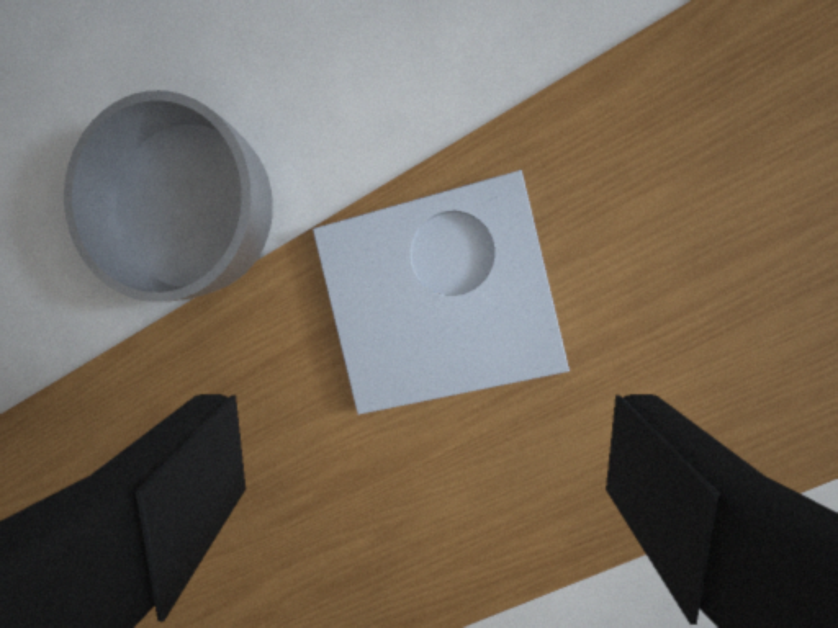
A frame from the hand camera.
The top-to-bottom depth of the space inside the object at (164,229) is 0.024 m.
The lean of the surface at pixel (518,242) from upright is 90°.
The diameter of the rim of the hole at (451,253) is 0.040 m.
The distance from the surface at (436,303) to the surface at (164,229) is 0.151 m.
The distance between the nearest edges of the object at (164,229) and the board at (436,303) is 0.024 m.
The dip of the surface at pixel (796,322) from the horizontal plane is 0°.
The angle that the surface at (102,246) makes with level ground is 84°.
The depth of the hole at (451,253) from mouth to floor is 0.006 m.
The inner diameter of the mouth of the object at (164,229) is 0.090 m.
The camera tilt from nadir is 10°.
